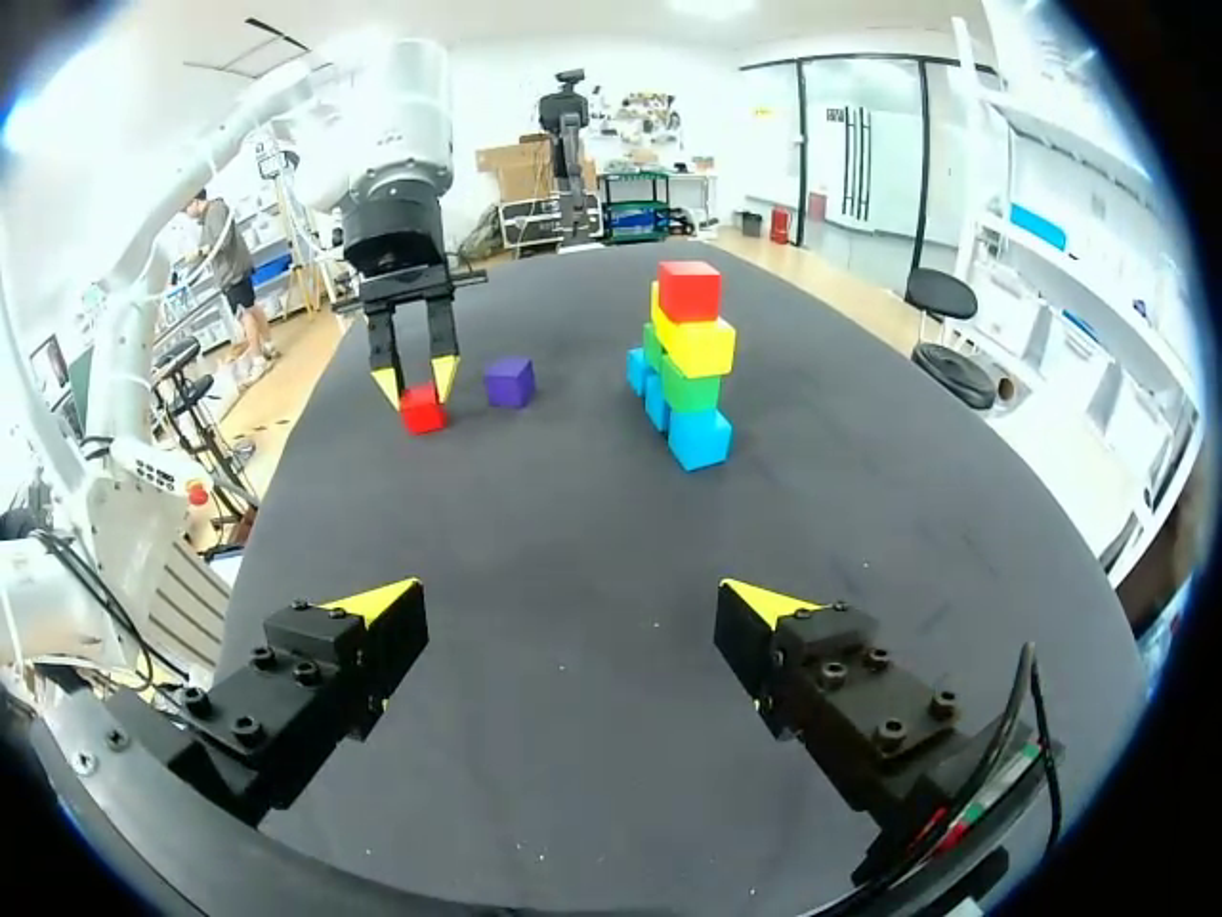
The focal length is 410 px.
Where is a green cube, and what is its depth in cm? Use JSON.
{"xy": [684, 392], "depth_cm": 24.1}
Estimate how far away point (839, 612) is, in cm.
6.7
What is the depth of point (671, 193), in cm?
380.1
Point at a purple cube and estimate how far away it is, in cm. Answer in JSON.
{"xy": [510, 377], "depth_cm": 30.8}
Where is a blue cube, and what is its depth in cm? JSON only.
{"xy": [701, 434], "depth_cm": 24.3}
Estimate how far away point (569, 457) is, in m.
0.27
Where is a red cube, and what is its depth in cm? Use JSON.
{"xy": [690, 285], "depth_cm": 21.0}
